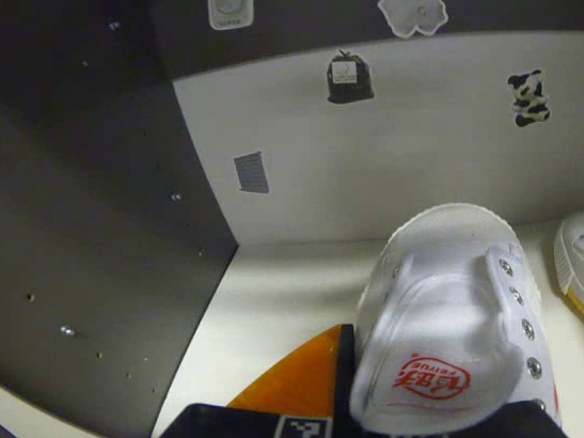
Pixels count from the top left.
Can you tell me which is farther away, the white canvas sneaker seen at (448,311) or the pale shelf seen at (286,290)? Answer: the pale shelf
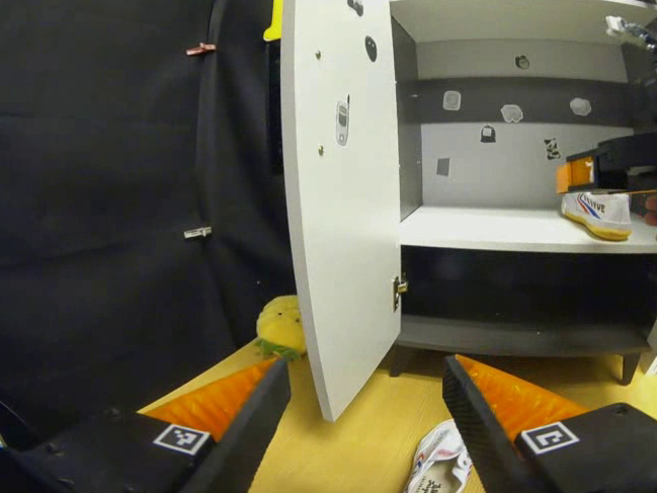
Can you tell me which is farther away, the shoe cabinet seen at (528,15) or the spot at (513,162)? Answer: the spot at (513,162)
